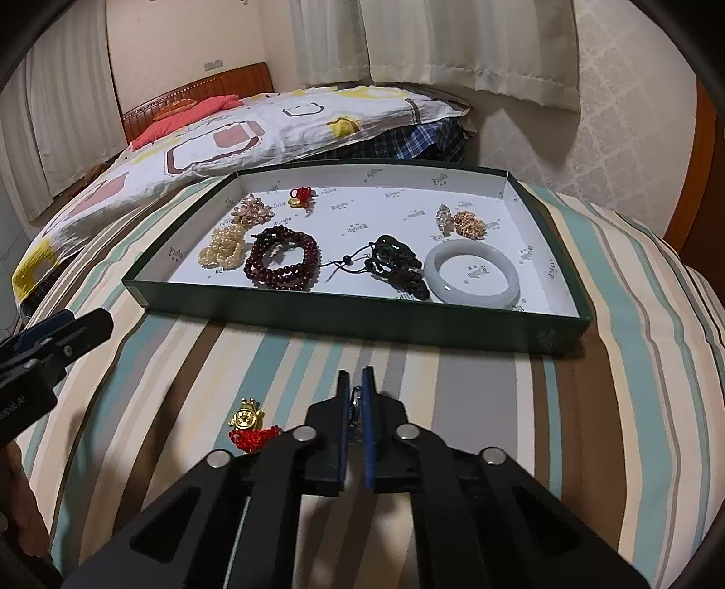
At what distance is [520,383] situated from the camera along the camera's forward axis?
5.06 inches

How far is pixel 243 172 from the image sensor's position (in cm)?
30.4

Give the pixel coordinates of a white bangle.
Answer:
[474,277]

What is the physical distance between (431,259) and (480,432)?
11.8cm

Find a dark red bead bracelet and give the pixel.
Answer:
(281,263)

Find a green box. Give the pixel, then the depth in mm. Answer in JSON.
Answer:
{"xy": [363, 320], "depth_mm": 143}

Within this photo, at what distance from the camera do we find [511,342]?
133 millimetres

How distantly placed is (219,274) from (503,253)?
0.774 feet

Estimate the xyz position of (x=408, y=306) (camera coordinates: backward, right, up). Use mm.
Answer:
(-127, 25, 2)

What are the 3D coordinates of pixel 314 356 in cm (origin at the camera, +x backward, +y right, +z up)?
(-15.5, -2.2, -2.6)

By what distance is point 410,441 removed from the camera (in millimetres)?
71

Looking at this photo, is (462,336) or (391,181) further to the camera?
(391,181)

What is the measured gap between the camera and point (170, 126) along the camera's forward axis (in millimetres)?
1323

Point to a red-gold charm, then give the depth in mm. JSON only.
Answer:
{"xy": [302, 196], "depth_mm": 272}

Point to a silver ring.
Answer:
(357,401)

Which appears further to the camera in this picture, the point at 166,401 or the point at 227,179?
the point at 227,179

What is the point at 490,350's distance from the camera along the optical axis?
14.4cm

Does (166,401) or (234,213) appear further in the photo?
(234,213)

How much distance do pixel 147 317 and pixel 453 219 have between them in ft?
0.94

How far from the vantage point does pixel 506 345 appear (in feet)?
0.45

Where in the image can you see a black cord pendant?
[394, 265]

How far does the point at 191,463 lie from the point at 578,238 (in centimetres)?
36.4

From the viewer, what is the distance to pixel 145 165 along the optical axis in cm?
50.4
